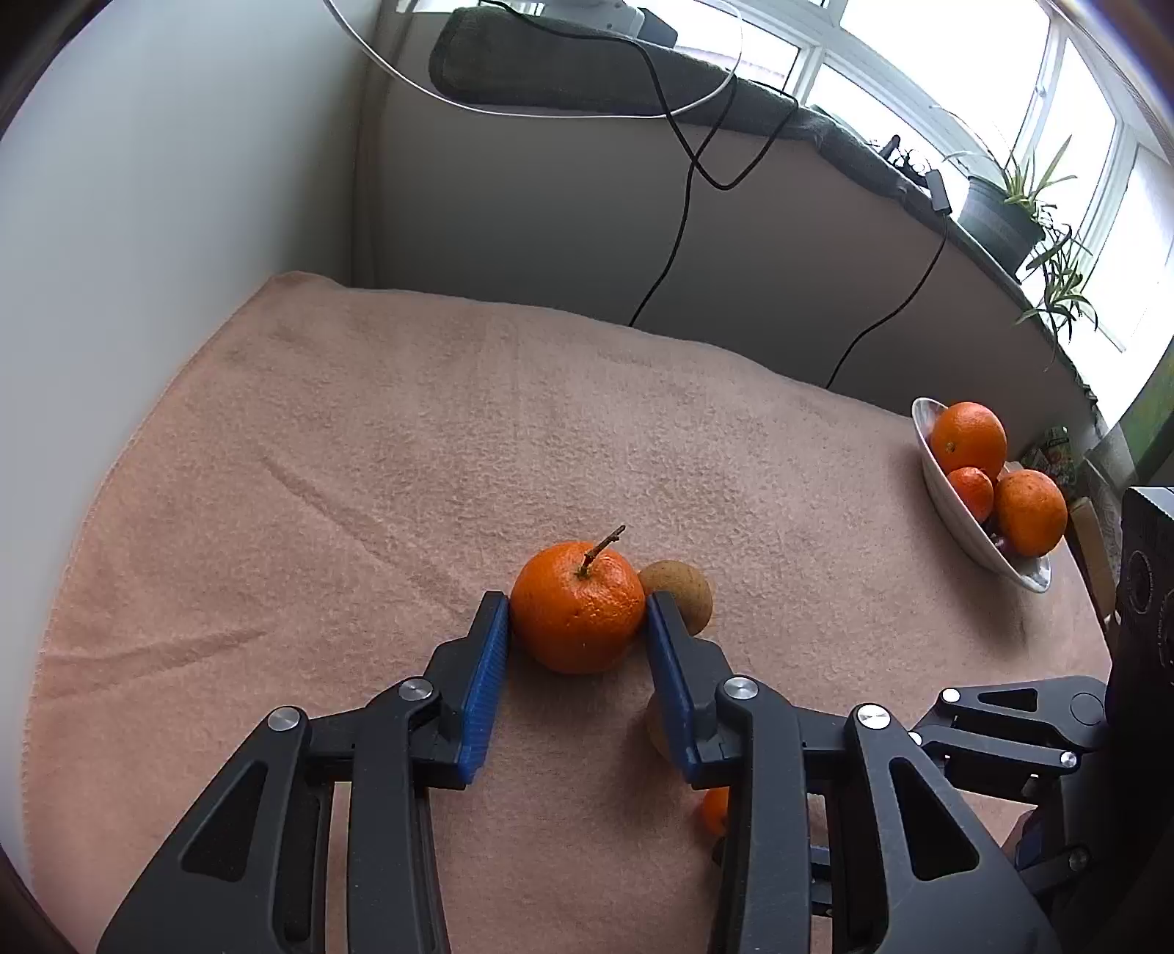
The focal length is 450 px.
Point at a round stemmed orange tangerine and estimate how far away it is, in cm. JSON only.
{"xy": [578, 615], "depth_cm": 10.5}
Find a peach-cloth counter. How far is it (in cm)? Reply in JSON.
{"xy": [367, 478], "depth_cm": 14.3}
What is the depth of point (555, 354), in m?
0.215
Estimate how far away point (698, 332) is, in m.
0.396
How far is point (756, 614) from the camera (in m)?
0.150
